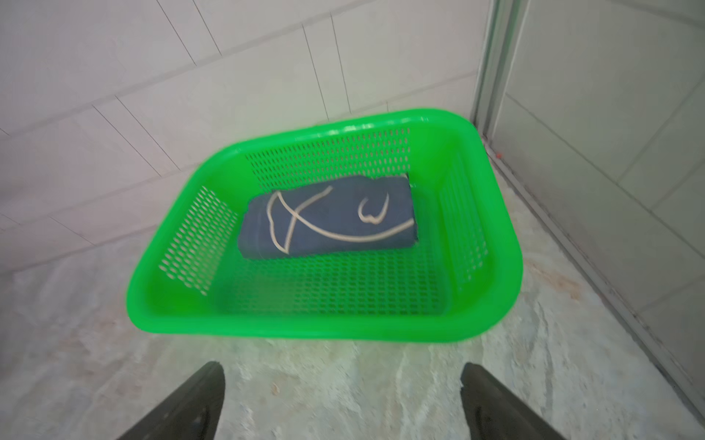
the green basket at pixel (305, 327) sideways correction: 32 mm left
